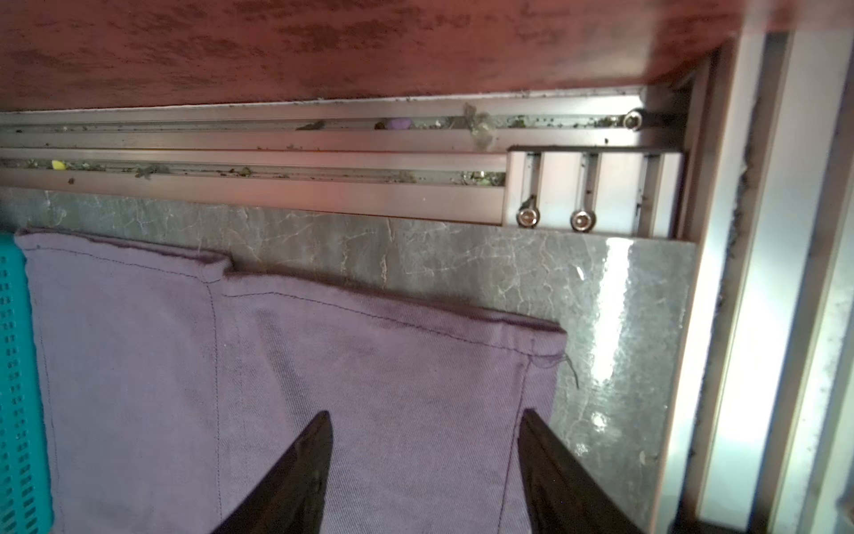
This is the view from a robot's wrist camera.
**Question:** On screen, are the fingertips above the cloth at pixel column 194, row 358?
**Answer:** no

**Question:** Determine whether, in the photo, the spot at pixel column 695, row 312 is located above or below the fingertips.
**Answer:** above

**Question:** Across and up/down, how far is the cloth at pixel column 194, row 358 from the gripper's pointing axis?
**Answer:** 17.8 centimetres to the left / 7.8 centimetres down

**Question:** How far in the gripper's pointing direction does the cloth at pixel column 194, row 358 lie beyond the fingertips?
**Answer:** 11.2 centimetres

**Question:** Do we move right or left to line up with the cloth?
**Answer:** left

